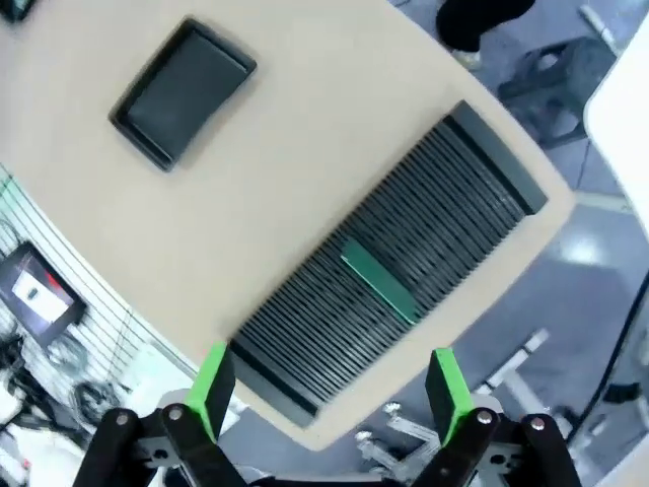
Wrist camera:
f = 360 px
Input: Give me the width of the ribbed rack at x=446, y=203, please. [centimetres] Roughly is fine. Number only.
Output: 17
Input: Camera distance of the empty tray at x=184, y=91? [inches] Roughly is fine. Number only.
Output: 18
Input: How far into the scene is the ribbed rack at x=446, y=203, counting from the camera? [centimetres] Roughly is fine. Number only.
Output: 45
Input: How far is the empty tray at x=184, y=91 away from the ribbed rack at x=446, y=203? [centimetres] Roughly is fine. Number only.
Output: 39
